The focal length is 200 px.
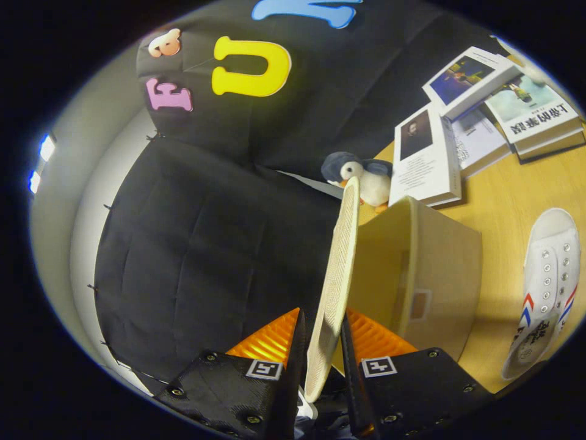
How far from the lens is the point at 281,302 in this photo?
0.99 m

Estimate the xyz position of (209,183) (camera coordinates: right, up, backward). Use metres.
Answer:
(-0.505, 0.248, -1.108)

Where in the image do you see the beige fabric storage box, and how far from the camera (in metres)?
[444,269], 0.165 metres

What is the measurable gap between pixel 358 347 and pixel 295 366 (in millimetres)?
36

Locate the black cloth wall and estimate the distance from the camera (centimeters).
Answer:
(200, 244), 99.6 centimeters

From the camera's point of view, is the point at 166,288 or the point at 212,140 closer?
the point at 166,288

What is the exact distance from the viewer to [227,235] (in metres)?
1.05

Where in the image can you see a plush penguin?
(365, 174)

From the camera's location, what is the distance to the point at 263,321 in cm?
93.2

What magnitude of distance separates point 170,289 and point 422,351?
114.2cm

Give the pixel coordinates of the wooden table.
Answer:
(505, 201)

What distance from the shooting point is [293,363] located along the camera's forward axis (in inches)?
2.65

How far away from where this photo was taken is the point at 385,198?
1.608 feet

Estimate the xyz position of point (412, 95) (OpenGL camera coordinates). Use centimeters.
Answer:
(34.8, 45.9, -42.5)

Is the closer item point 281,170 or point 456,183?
point 456,183

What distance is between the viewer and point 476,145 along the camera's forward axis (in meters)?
0.22

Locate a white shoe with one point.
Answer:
[336,269]

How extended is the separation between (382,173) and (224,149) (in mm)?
1011

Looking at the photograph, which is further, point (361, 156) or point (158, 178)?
point (158, 178)

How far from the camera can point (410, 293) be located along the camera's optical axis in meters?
0.15

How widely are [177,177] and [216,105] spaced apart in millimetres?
565

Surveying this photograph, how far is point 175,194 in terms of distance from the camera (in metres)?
1.05
